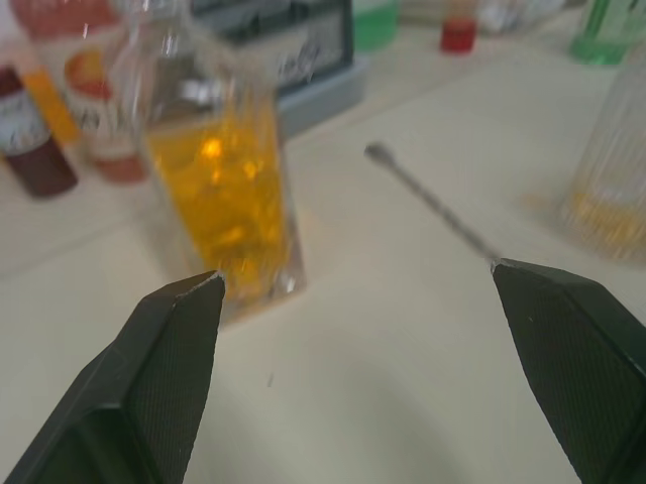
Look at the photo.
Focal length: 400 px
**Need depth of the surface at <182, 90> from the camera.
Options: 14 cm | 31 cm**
14 cm

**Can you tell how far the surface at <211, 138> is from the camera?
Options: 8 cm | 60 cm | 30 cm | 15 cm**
15 cm

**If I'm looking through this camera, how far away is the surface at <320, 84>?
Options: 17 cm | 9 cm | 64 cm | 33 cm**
33 cm

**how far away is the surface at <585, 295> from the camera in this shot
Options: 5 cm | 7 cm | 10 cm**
7 cm

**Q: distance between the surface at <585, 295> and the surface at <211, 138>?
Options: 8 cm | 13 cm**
13 cm

